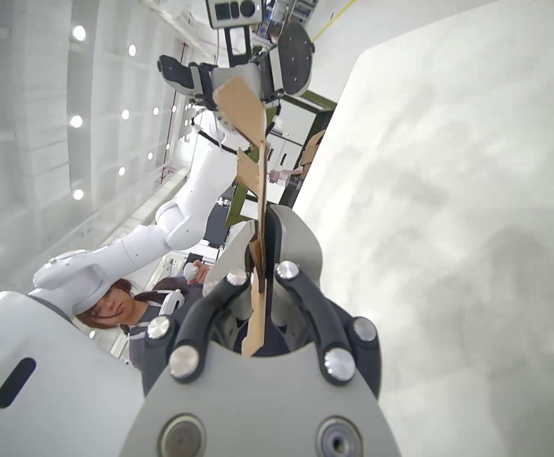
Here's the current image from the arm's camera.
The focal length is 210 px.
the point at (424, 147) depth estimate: 25.7 cm
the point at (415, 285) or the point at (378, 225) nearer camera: The point at (415, 285)
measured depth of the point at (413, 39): 31.9 cm
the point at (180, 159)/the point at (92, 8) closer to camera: The point at (92, 8)
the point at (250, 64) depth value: 22.6 cm
